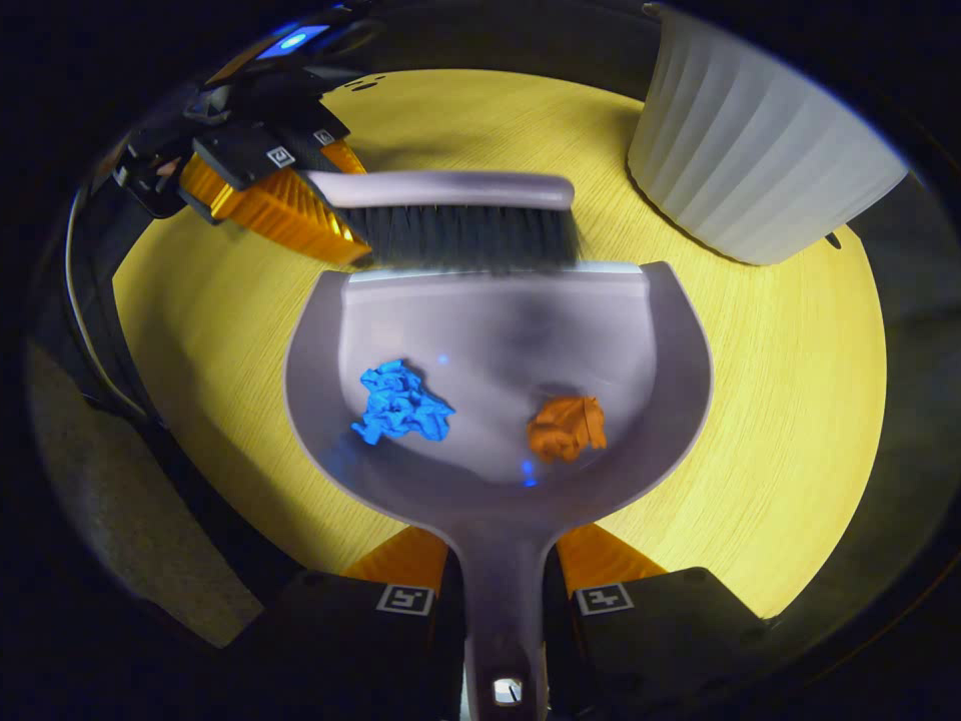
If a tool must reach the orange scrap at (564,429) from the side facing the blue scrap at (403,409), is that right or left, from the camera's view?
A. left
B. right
A.

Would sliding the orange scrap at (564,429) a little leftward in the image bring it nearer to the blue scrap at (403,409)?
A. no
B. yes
B.

